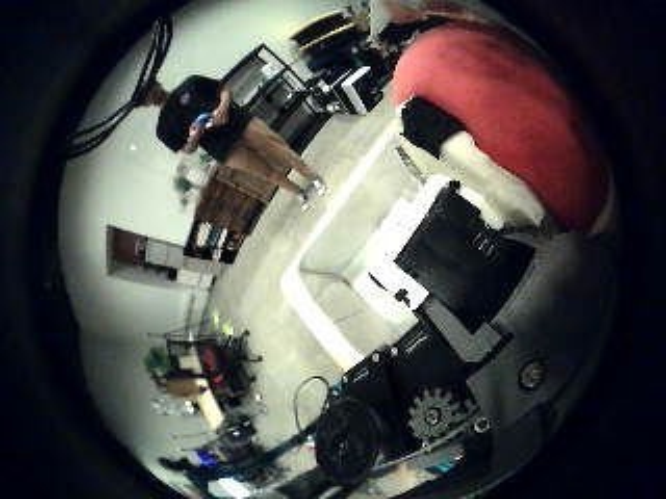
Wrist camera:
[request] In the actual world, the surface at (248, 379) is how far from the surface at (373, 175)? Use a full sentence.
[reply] The real-world distance between the surface at (248, 379) and the surface at (373, 175) is approximately 256 centimetres.
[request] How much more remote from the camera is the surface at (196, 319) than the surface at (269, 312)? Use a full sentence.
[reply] Subtracting the depth of the surface at (269, 312) from that of the surface at (196, 319) gives 91 centimetres.
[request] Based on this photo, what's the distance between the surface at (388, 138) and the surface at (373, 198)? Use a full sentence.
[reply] Measured in 3D, the distance from the surface at (388, 138) to the surface at (373, 198) is 11 centimetres.
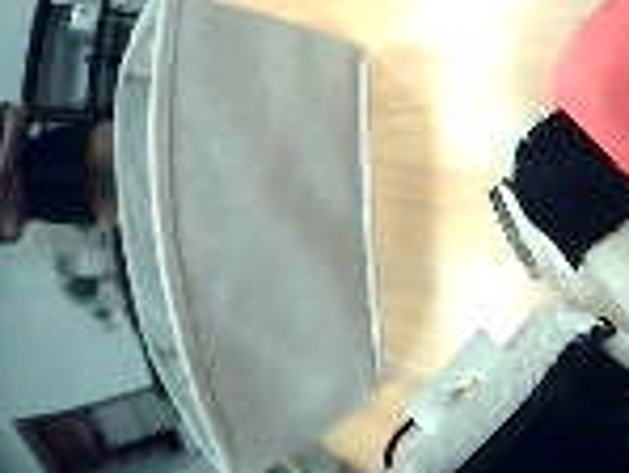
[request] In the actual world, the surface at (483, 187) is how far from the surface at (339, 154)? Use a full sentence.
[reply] The real-world distance between the surface at (483, 187) and the surface at (339, 154) is approximately 11 centimetres.
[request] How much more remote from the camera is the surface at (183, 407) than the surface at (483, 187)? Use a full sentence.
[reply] Subtracting the depth of the surface at (483, 187) from that of the surface at (183, 407) gives 14 centimetres.
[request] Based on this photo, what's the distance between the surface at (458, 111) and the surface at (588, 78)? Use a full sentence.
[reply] Measured in 3D, the distance from the surface at (458, 111) to the surface at (588, 78) is 12 centimetres.
